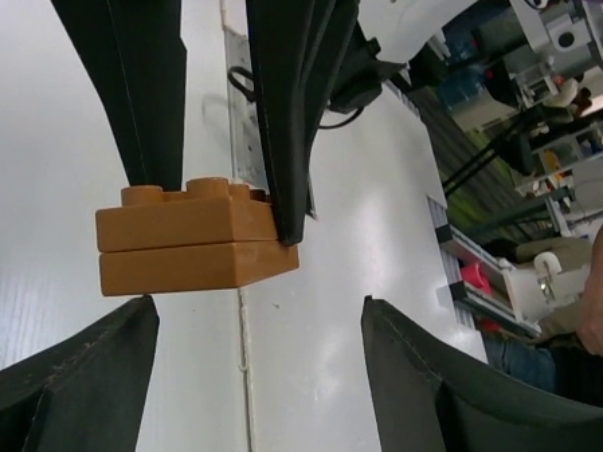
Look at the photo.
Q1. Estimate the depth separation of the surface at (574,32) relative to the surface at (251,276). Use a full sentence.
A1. Compared with the surface at (251,276), the surface at (574,32) is farther from the lens by 73.3 cm.

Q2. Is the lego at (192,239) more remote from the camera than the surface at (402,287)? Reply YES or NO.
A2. NO

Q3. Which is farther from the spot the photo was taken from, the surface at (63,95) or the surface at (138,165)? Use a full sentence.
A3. Of the two, the surface at (63,95) and the surface at (138,165), the farther is the surface at (63,95).

